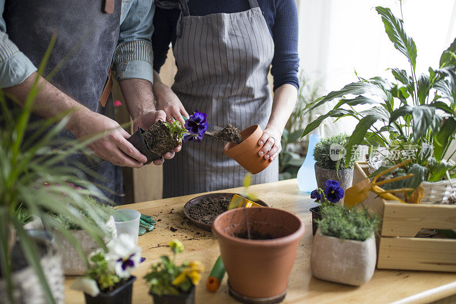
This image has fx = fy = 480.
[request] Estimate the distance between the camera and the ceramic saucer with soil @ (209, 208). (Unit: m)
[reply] 1.442
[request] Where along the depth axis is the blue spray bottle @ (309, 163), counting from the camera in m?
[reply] 1.628
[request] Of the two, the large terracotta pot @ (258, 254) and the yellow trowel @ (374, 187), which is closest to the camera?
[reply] large terracotta pot
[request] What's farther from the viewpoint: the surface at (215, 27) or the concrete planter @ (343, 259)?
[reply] surface at (215, 27)
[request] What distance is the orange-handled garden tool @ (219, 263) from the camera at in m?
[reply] 1.091
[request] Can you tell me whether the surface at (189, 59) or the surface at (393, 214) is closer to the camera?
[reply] surface at (393, 214)
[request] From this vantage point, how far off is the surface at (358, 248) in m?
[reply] 1.028
